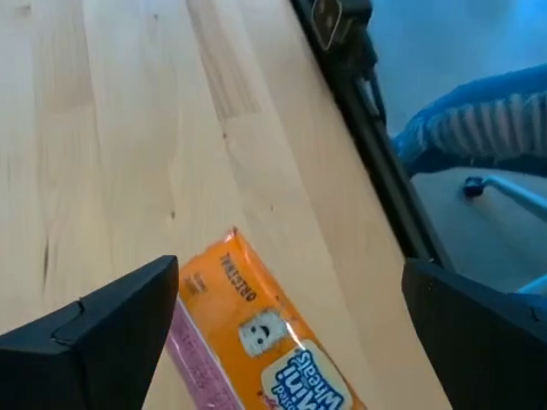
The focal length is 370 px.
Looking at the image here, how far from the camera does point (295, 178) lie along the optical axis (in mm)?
275

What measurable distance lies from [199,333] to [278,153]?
0.19 m

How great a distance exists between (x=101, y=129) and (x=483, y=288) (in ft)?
0.92

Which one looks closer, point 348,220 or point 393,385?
point 393,385

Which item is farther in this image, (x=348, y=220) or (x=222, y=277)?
(x=348, y=220)

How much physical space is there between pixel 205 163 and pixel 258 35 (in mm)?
140

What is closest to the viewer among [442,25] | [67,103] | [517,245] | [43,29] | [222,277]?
[222,277]

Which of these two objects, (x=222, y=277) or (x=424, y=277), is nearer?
(x=424, y=277)

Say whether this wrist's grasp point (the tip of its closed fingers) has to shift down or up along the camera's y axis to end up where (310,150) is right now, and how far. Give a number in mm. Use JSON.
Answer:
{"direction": "up", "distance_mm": 62}

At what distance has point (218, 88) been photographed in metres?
0.31

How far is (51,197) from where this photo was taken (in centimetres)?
25.7

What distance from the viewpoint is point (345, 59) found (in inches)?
12.05

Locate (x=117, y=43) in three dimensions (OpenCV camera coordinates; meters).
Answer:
(-0.138, -0.143, 0.320)

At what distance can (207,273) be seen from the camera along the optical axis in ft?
0.39

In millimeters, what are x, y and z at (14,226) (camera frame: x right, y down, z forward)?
(-181, 15, 246)

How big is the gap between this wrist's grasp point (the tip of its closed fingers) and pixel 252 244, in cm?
14.4

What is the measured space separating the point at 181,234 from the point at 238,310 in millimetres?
149

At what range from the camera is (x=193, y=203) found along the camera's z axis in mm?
262

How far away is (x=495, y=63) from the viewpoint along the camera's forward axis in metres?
1.50

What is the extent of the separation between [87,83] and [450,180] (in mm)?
1138

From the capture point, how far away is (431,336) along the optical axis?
0.306ft

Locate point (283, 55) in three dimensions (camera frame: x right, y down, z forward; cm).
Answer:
(0.8, -13.2, 32.6)

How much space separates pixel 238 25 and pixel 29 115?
19.5cm

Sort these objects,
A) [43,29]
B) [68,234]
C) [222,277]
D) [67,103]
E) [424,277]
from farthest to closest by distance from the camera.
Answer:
[43,29] > [67,103] > [68,234] > [222,277] > [424,277]

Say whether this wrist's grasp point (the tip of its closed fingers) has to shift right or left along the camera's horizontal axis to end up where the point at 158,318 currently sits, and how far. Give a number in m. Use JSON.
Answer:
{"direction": "left", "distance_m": 0.033}

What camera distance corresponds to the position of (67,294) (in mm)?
230

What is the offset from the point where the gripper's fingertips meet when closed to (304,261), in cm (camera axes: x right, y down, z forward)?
(1.6, 1.8, 14.0)
